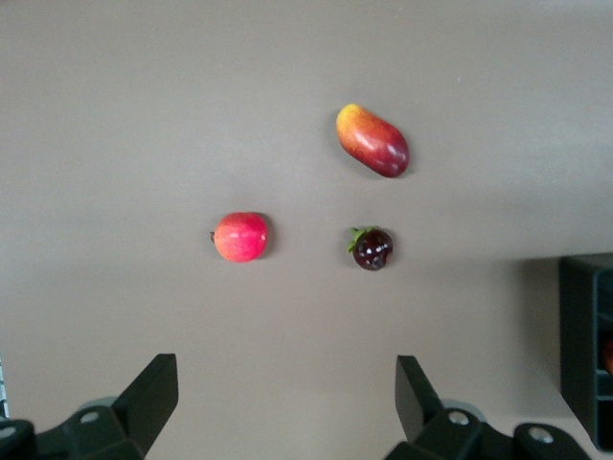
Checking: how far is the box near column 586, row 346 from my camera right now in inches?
About 18.4 inches
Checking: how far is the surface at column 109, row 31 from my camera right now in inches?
About 23.3 inches
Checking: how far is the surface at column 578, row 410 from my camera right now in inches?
About 19.8 inches
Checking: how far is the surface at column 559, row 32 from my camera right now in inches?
About 19.5 inches
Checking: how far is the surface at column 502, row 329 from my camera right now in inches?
About 22.2 inches
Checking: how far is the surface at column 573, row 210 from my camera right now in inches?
About 20.6 inches
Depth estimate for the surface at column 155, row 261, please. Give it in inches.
About 25.0 inches
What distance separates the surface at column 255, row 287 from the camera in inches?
About 24.2 inches
